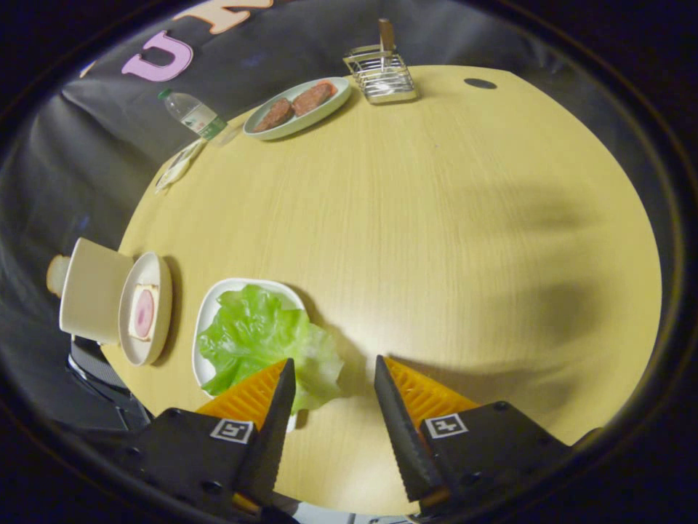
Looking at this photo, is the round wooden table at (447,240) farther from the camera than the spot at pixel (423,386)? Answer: Yes.
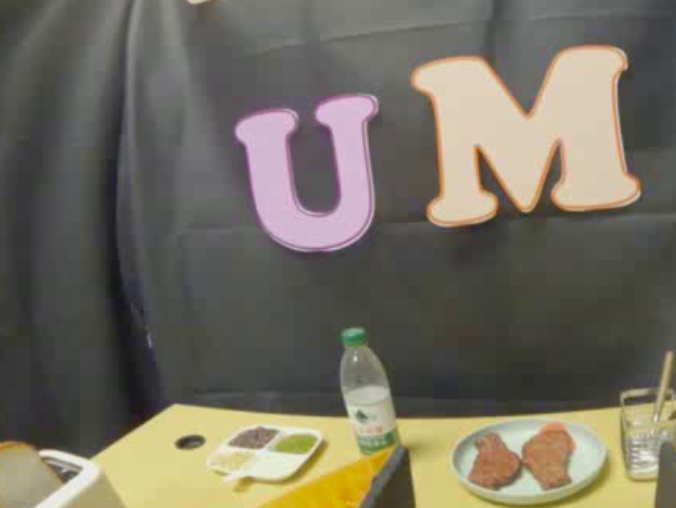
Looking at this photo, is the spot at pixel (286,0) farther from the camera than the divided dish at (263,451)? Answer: Yes.
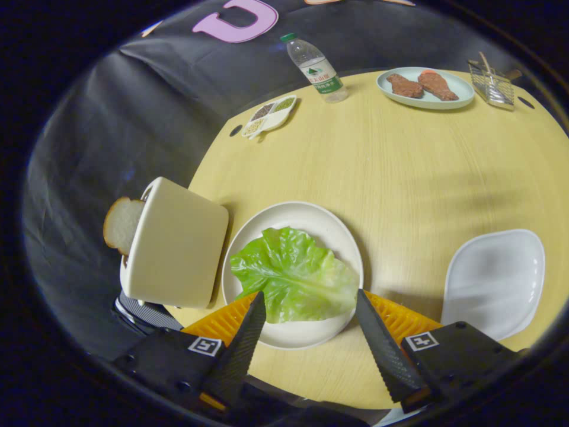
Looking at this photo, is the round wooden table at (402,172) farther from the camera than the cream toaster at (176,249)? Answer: No.
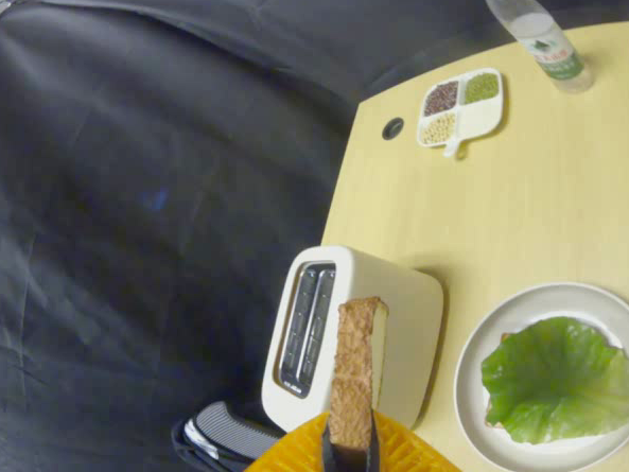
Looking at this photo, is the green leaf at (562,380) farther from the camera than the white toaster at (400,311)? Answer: No.
